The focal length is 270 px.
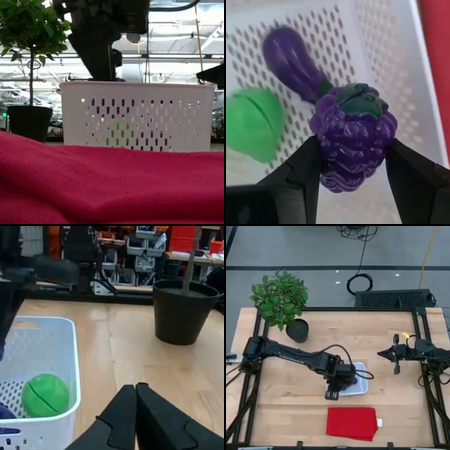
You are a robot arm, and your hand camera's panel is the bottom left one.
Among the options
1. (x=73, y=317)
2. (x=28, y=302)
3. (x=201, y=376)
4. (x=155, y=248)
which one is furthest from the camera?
(x=155, y=248)

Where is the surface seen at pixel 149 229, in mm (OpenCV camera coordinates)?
(278, -801, 2013)

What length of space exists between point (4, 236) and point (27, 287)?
0.160 ft

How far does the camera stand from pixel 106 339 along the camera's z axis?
1.639ft

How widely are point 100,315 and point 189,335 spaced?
209 millimetres

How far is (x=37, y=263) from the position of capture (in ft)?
0.806

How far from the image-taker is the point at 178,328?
0.486m

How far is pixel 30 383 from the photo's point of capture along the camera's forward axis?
0.926 feet

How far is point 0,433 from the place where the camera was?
7.19 inches

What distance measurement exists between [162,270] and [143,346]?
1.810 meters

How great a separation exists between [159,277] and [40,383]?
202.8 centimetres

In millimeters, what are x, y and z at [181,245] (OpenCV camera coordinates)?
(537, -718, 2113)

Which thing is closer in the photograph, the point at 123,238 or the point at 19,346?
the point at 19,346

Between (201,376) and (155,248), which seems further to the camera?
(155,248)

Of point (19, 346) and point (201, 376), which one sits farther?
point (201, 376)

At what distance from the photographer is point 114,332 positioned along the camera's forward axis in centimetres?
53.0

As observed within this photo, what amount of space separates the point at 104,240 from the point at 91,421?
2.012 meters

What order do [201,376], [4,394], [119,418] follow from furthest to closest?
[201,376], [4,394], [119,418]

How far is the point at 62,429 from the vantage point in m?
0.192

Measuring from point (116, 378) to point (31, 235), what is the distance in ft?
8.178

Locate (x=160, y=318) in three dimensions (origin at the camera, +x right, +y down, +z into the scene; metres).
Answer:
(0.090, -0.036, 0.501)

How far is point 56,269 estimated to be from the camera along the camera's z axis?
0.798 feet

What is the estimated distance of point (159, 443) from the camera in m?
0.069
